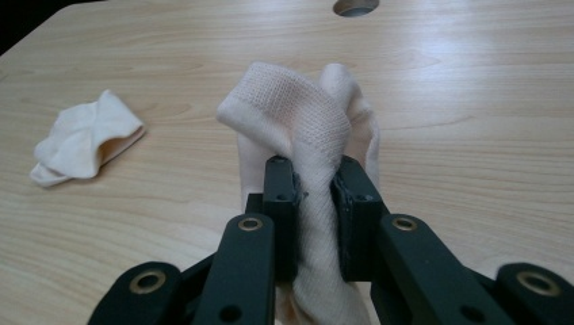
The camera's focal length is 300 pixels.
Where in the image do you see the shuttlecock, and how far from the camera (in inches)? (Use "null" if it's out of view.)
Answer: null
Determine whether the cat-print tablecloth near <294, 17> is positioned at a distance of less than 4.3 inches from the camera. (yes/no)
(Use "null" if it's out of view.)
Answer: null
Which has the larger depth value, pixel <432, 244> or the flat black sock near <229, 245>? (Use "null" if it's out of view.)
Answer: null
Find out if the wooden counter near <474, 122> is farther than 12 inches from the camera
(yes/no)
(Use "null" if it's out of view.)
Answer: no
